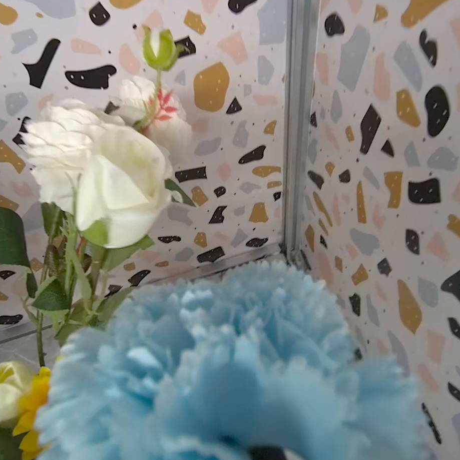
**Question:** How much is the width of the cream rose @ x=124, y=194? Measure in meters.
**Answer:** 0.040

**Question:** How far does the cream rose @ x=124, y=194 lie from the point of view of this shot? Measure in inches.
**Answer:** 6.1

